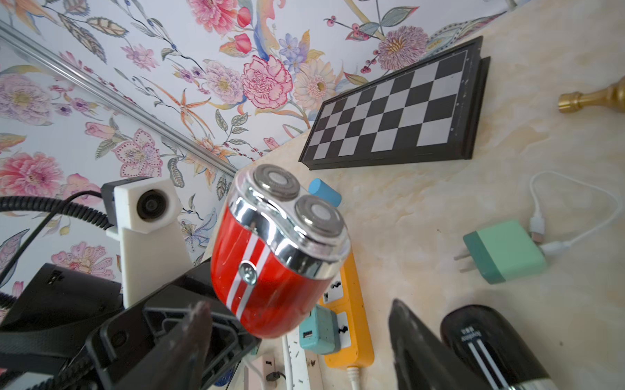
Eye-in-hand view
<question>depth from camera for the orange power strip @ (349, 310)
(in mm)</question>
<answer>It's about 289 mm away.</answer>
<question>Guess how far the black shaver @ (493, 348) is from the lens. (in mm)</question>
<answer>193 mm or so.</answer>
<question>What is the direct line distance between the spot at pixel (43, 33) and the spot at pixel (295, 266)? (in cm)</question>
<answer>That's roughly 93.0 cm.</answer>
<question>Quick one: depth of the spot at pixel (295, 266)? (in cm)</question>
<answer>9.0 cm, roughly.</answer>
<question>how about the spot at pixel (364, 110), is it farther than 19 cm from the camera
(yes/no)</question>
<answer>yes</answer>
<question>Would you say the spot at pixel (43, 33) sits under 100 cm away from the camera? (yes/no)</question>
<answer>yes</answer>
